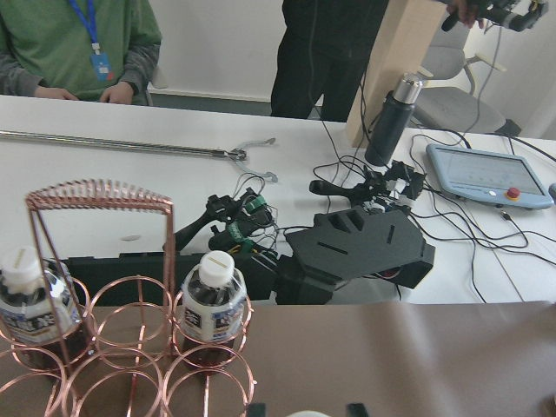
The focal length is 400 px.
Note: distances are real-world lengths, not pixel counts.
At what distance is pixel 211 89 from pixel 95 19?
1.232 m

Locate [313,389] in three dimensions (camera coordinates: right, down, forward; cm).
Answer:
(4.0, 20.7, 46.7)

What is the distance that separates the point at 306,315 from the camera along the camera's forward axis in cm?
53.9

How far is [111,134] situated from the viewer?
0.867 metres

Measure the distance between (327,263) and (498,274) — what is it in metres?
0.352

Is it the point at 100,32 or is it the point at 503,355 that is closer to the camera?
the point at 503,355

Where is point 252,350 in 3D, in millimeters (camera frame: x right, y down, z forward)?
(-32, 170, 491)

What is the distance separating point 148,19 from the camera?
43.94 inches

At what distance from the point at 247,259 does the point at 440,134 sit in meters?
0.742

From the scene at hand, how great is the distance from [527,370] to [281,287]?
1.103 ft

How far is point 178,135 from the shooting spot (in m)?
0.890

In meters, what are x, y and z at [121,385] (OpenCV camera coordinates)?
(-0.171, 0.190, 0.439)

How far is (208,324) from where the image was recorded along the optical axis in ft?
1.290

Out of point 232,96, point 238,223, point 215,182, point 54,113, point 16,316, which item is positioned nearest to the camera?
point 16,316

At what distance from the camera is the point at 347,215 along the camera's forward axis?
1.955 ft

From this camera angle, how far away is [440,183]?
2.912ft

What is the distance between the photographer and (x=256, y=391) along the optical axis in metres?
0.456

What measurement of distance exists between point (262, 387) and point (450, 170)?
67.2 cm

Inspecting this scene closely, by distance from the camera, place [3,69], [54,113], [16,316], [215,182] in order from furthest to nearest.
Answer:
[3,69], [54,113], [215,182], [16,316]

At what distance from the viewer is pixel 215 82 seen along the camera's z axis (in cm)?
220.5

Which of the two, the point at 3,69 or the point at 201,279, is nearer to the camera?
the point at 201,279

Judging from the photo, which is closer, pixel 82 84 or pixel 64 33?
pixel 64 33

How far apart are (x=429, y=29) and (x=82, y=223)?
0.730 meters
